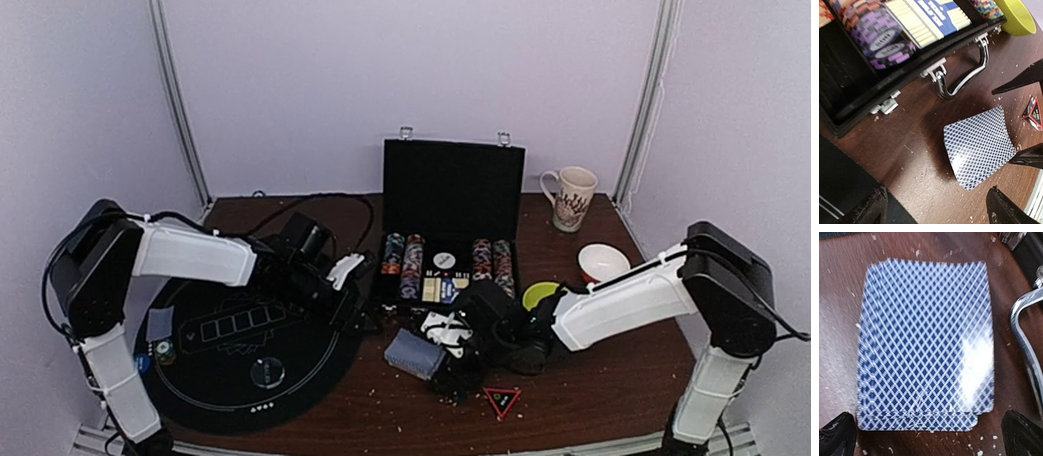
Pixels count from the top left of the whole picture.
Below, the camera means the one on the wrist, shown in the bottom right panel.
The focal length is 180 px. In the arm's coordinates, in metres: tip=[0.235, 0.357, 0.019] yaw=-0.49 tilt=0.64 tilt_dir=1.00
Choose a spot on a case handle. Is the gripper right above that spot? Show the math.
Case handle: pixel (1028, 357)
Where the gripper would land: (929, 424)
Gap right in the picture ≈ 0.068 m
Gap up in the picture ≈ 0.036 m
Picture right, in the arm's axes = (cos(yaw), sin(yaw)) = (cos(-0.49), sin(-0.49)) = (0.882, -0.471)
Picture up, in the arm's axes = (-sin(yaw), cos(yaw)) = (0.471, 0.882)
Move = gap right × picture right + gap up × picture up = 0.068 × (0.882, -0.471) + 0.036 × (0.471, 0.882) = (0.077, 0.000) m
Target = tip + move = (0.235, 0.357) + (0.077, 0.000) = (0.312, 0.357) m
Distance to move = √(0.077² + 0.000²) = 0.077 m
Lined up (within 0.02 m)? 0.077 ≥ 0.02, so no
